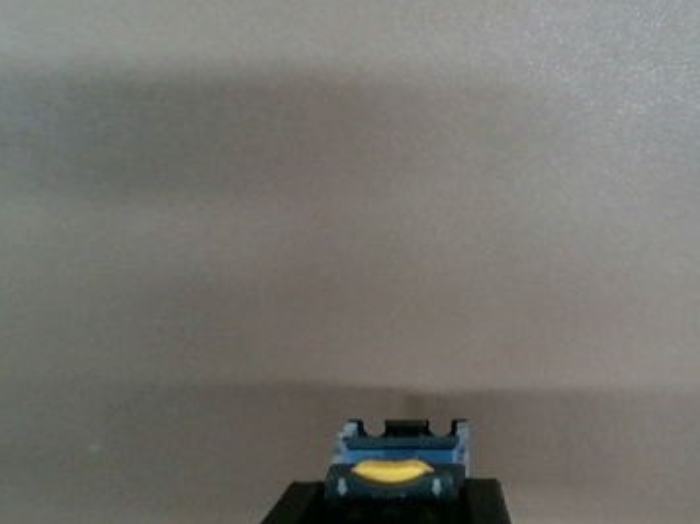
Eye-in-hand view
The range from the camera to the surface at (259, 452) is 22.0 centimetres.
From the viewpoint of this photo, the surface at (147, 270) is 21.1 centimetres away.
The surface at (274, 92) appears at a camera distance of 19.6 centimetres.
